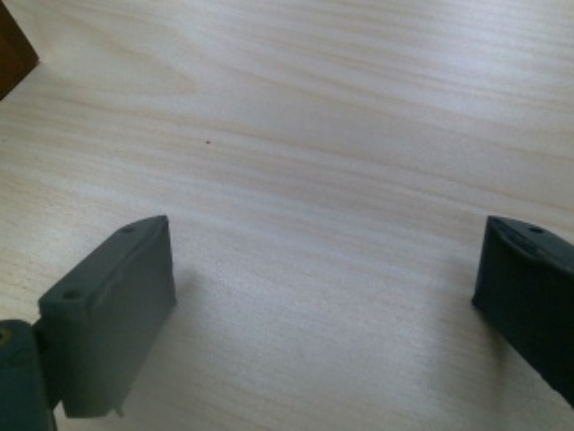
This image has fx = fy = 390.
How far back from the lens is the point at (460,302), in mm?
roughly 102 mm
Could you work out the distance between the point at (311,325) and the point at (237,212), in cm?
roughly 4 cm
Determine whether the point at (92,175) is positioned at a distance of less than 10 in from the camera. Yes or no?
yes
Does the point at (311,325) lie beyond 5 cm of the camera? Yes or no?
yes
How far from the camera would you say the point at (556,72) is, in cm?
roughly 14 cm
